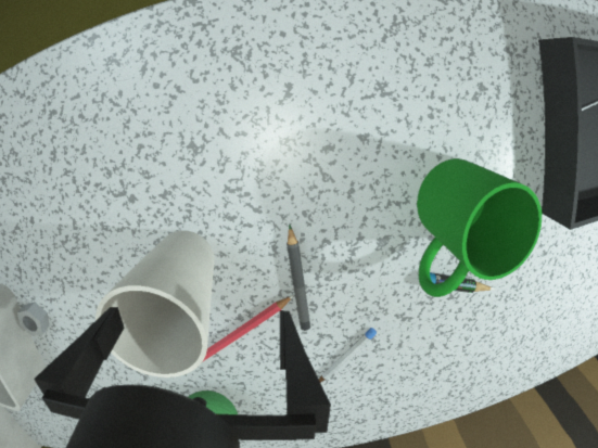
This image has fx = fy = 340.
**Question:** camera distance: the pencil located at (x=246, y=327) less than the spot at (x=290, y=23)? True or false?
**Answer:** False

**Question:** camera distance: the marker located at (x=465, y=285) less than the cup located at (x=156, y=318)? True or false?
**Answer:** False

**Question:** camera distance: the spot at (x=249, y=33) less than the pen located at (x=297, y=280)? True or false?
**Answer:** True

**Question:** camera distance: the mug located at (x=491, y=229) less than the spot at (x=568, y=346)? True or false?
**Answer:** True

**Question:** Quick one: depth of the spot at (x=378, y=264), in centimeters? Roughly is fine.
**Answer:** ~29 centimeters

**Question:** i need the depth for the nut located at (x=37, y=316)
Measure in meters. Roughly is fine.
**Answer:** ~0.27 meters

